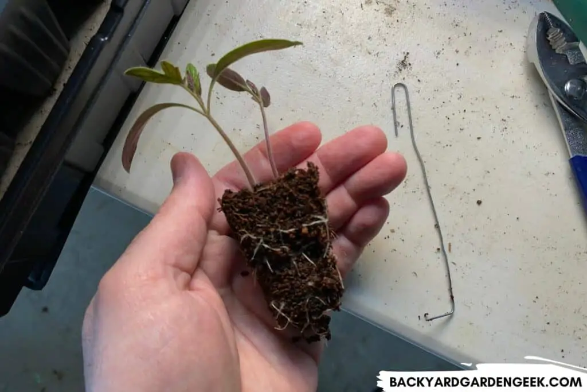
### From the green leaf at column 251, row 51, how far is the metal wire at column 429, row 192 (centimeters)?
16.0 cm

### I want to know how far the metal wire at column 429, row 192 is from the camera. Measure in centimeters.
45.2 cm

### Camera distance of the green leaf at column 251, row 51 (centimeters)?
33.9 cm

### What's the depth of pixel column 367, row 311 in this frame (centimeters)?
43.9 cm

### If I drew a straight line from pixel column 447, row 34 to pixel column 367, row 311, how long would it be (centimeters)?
17.4 cm

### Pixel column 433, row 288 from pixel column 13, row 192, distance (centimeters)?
23.3 cm

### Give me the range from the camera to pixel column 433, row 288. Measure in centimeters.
44.0 cm

